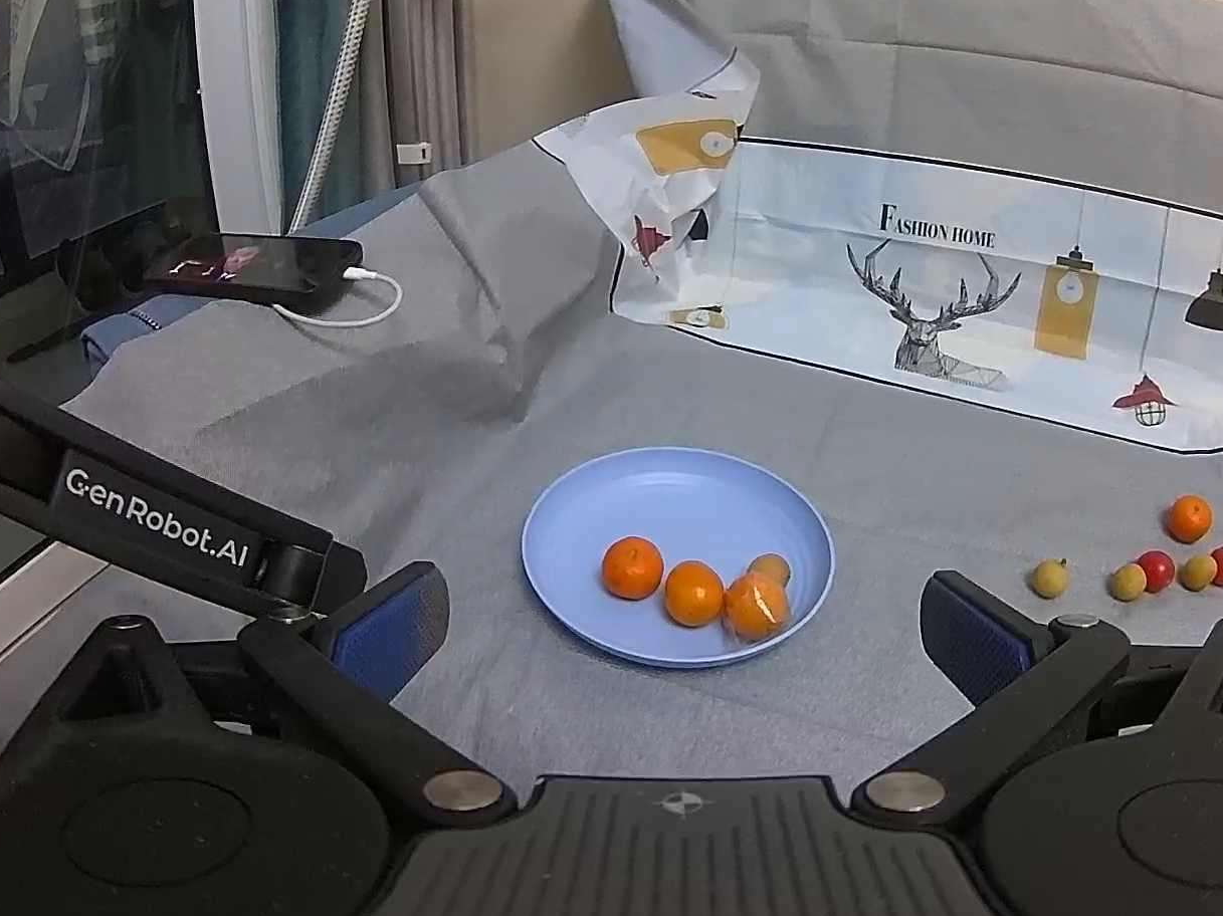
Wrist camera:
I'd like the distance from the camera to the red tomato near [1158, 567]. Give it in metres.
roughly 0.453 m

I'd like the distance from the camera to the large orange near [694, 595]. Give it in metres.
roughly 0.424 m

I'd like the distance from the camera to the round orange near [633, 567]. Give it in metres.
roughly 0.441 m

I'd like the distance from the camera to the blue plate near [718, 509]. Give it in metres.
roughly 0.520 m

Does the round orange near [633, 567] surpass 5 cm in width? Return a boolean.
false

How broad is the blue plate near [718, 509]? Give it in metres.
roughly 0.195 m

